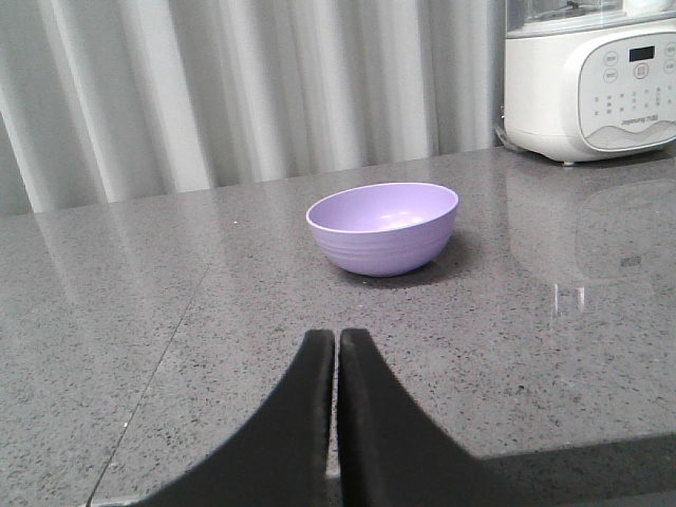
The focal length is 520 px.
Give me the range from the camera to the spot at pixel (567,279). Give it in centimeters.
41.7 centimeters
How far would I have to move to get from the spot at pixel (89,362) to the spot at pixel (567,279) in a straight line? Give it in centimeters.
37.1 centimeters
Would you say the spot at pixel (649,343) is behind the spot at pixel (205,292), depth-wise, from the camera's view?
no
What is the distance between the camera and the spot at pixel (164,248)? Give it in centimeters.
62.6 centimeters
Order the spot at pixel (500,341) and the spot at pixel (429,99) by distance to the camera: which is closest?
the spot at pixel (500,341)
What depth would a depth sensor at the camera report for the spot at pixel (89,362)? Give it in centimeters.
40.0 centimeters
